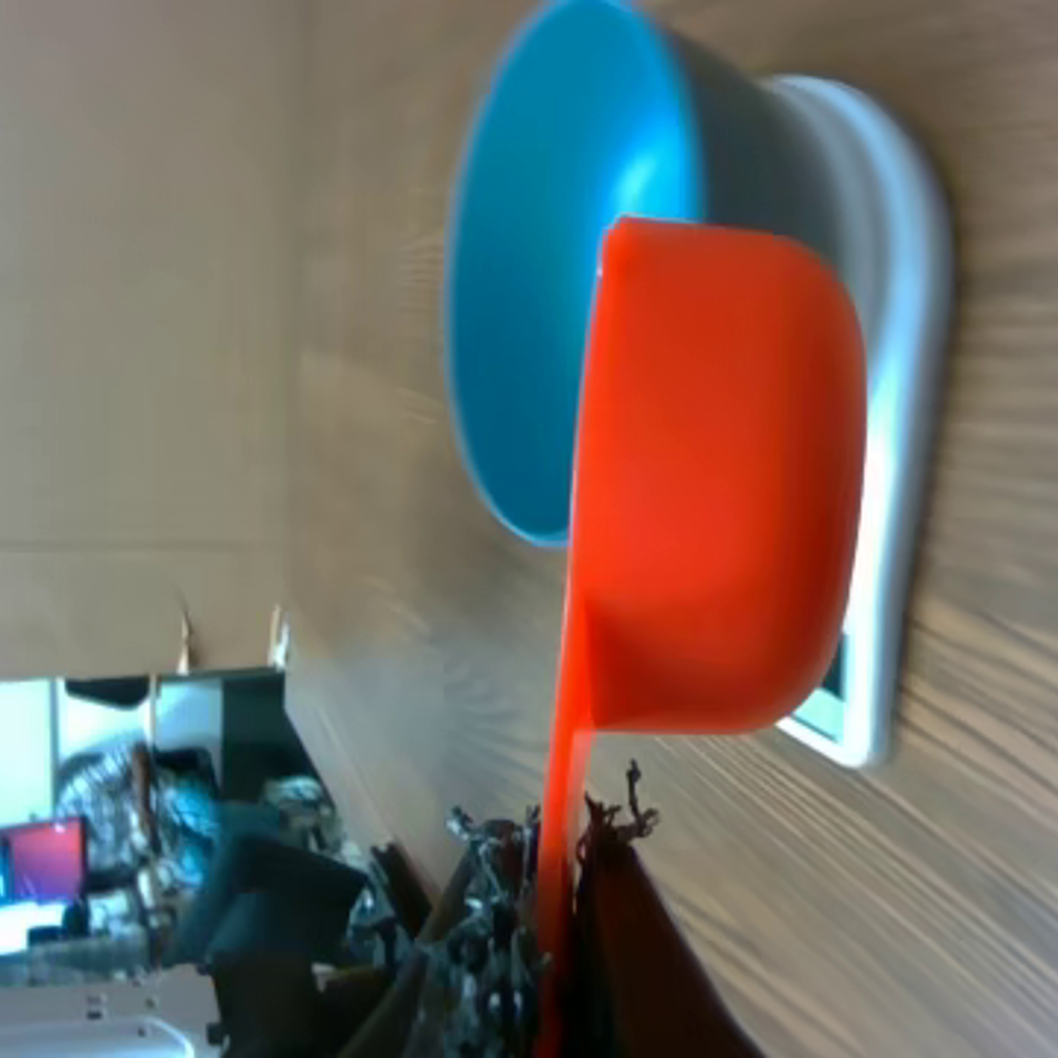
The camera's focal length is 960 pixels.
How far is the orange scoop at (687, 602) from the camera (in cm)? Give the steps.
True size ≈ 2.7 cm
Edges: (568, 592), (840, 617)
Size in pixels = sqrt((840 - 568)^2 + (617 - 592)^2) = 273 px
Distance from the camera = focal length * true size / size in pixels = 960 * 2.7 / 273 = 9.5 cm
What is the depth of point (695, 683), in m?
0.090
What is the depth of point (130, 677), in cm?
103.2
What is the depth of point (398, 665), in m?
0.752
